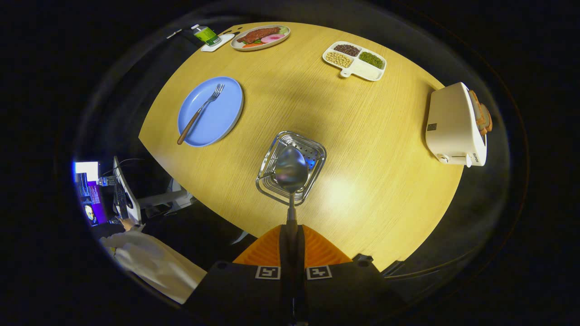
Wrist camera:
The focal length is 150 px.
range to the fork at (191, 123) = 28.0 cm
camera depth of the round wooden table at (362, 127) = 27.1 cm
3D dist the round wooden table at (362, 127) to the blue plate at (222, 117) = 31.3 cm
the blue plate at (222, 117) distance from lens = 30.0 cm
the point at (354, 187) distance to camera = 27.7 cm
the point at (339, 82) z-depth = 27.3 cm
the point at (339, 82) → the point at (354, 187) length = 26.9 cm
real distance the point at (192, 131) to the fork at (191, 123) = 3.7 cm
